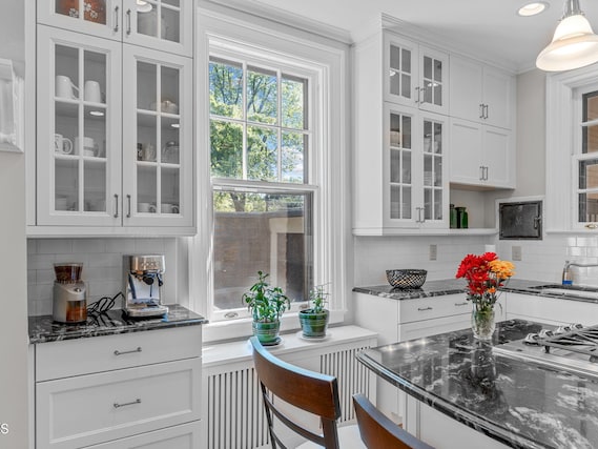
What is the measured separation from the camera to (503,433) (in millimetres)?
950

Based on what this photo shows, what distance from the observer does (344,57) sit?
124 inches

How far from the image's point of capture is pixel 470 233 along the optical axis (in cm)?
363

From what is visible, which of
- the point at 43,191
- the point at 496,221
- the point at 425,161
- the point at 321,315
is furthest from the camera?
the point at 496,221

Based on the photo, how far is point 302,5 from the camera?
273 cm

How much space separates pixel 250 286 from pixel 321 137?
1.18m

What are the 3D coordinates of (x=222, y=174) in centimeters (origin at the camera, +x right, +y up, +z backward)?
(-49, 32, -272)

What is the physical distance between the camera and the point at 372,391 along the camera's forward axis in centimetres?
285

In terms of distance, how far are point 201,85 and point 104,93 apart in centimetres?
65

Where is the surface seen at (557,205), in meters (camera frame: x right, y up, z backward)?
(2.18, 0.16, -3.53)

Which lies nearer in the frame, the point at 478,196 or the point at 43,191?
the point at 43,191

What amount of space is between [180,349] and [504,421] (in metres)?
1.47

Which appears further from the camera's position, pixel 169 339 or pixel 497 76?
pixel 497 76

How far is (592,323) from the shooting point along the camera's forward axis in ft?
9.08

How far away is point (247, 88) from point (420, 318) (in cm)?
196

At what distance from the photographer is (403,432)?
0.81 meters

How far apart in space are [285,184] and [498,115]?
2.12 metres

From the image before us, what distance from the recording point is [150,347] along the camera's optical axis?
1951 millimetres

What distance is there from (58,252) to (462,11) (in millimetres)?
2869

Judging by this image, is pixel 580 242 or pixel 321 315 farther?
pixel 580 242

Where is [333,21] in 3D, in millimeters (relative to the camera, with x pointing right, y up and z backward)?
(243, 1415, -2956)

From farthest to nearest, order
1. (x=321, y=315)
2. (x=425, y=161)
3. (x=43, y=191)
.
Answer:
(x=425, y=161) → (x=321, y=315) → (x=43, y=191)

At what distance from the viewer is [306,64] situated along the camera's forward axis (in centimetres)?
303
